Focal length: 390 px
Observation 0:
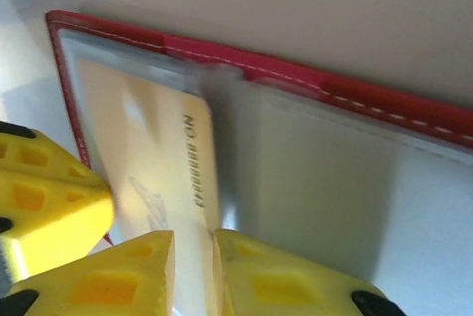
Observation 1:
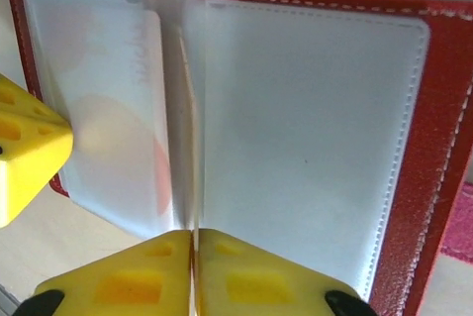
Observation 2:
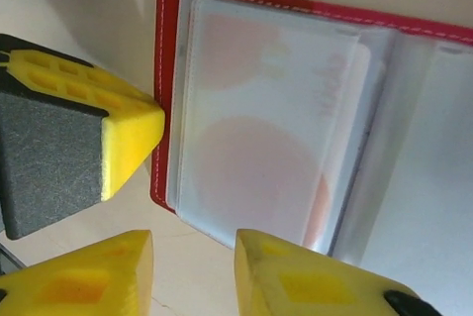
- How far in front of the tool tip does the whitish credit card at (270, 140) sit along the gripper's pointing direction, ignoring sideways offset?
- 4.3 centimeters
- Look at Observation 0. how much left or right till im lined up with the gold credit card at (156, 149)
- Left 1.0 centimeters
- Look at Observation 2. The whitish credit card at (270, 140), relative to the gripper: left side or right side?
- Right
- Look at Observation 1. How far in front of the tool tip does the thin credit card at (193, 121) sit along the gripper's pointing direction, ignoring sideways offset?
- 4.1 centimeters
